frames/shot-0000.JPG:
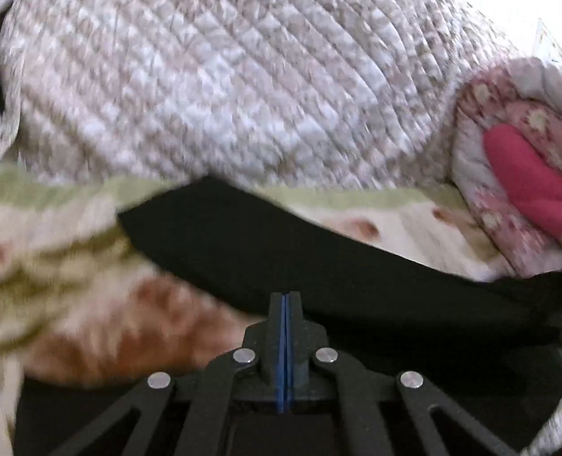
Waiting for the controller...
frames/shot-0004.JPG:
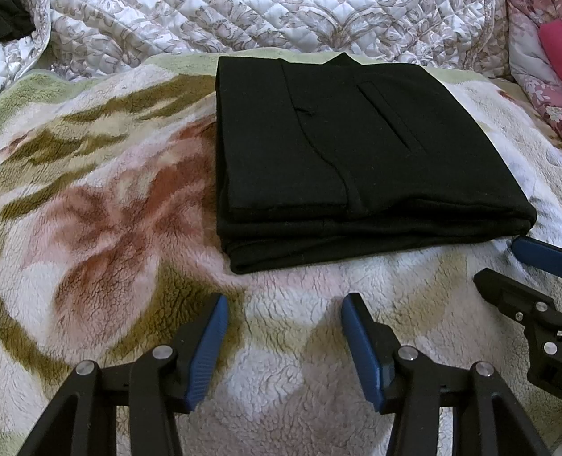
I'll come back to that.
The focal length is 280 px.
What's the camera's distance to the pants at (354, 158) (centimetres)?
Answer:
13.6 centimeters
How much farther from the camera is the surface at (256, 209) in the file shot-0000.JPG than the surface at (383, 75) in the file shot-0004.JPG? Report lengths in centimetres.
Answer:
13.7 centimeters
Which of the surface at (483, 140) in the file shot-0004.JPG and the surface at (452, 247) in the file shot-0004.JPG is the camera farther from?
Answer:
The surface at (483, 140) in the file shot-0004.JPG
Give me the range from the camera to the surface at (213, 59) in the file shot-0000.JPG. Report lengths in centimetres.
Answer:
34.1 centimeters
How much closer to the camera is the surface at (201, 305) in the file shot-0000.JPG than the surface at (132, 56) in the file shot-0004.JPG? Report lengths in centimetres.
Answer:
6.9 centimeters
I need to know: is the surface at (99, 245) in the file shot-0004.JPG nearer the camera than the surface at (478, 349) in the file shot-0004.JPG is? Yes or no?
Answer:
No
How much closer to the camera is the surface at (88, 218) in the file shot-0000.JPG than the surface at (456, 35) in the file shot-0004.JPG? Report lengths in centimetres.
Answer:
5.7 centimeters
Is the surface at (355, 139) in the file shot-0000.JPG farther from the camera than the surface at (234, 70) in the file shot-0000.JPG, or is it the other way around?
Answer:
The surface at (355, 139) in the file shot-0000.JPG
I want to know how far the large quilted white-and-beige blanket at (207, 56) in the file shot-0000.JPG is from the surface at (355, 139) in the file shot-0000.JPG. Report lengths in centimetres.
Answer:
27.6 centimeters
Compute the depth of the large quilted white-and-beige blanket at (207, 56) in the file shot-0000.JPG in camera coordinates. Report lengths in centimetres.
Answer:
33.7 centimeters
